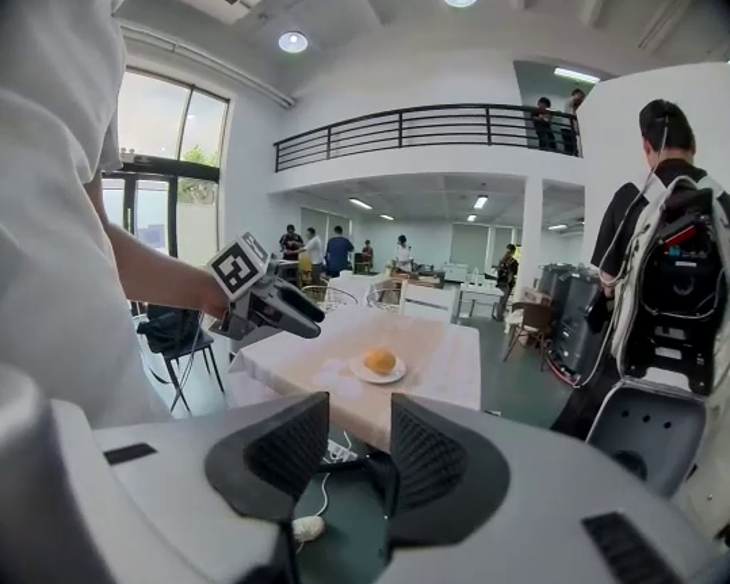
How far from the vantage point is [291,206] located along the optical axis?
16.166 ft

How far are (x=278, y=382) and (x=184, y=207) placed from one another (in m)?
4.353

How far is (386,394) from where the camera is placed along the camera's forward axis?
1.475 ft

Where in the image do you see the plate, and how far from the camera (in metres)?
[377, 378], 0.498 metres

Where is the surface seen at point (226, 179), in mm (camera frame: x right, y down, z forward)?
(-2697, -2213, 3280)

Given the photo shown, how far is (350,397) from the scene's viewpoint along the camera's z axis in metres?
0.434

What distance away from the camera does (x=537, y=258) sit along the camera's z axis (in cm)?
244.2

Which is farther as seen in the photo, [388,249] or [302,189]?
[388,249]

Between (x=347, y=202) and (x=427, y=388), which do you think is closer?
(x=427, y=388)

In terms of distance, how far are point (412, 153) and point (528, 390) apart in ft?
11.495

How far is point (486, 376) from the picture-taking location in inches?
64.10

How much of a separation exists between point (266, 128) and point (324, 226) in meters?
3.134

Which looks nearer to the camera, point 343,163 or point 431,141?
point 431,141

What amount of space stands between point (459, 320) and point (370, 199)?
12.226 feet

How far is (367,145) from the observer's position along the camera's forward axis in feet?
10.744

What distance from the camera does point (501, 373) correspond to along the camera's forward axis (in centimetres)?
164.5

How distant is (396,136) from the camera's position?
3.032 metres

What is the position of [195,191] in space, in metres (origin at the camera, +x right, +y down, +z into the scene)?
(-3.238, -1.938, 3.041)
